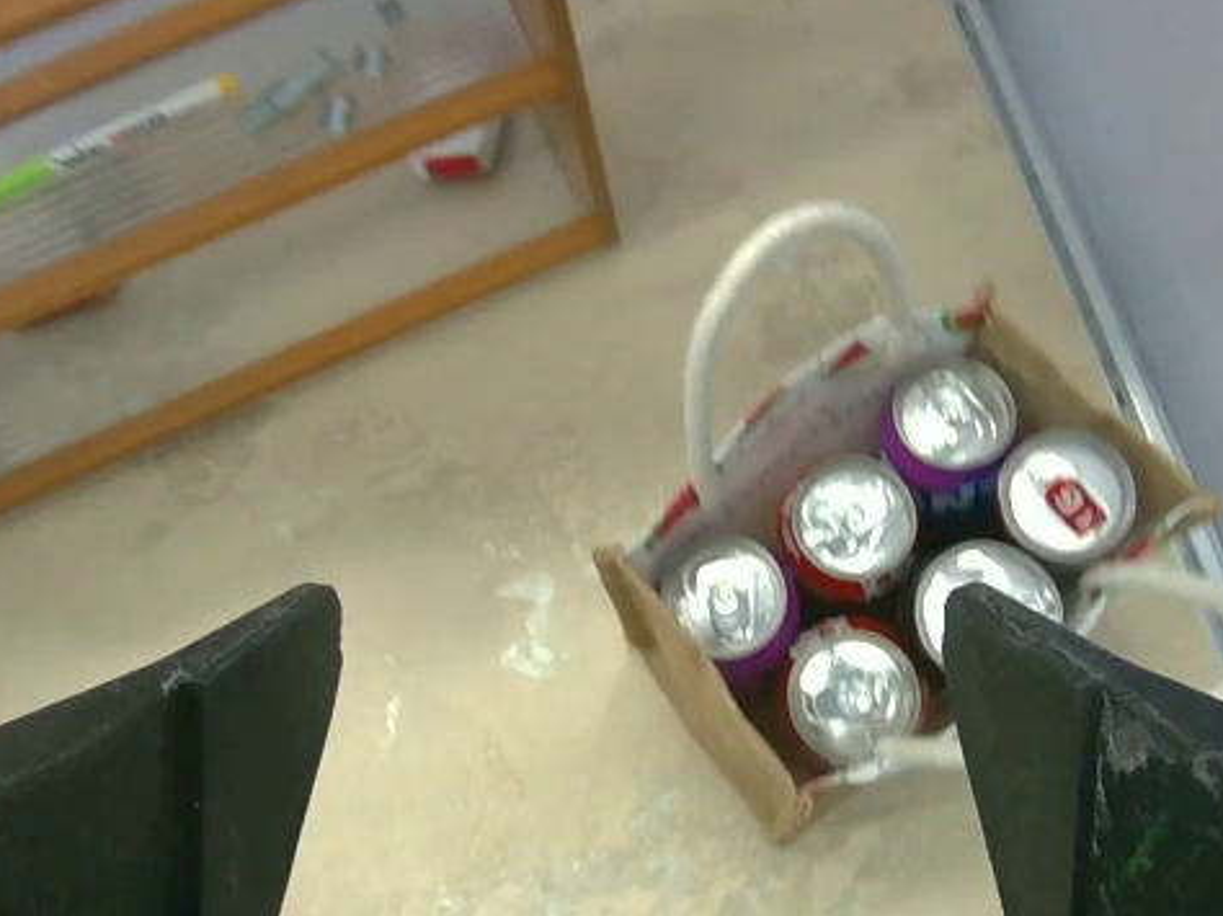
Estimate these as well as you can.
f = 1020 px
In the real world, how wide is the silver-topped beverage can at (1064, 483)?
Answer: 2.0 inches
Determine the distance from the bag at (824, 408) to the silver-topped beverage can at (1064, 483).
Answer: 4.3 inches
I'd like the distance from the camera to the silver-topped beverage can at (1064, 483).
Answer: 15.9 inches
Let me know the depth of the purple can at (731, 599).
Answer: 17.4 inches
